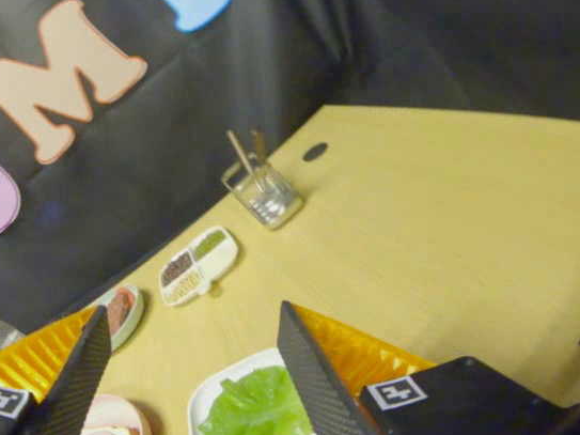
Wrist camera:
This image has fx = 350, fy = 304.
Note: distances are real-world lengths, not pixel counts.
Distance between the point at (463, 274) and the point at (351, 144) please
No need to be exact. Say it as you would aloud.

Thirty-nine centimetres.

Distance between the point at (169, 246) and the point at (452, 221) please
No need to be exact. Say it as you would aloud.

Sixty-two centimetres.

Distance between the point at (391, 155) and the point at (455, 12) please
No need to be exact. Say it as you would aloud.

Forty-nine centimetres.

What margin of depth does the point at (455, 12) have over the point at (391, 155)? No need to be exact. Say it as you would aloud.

Ten centimetres.

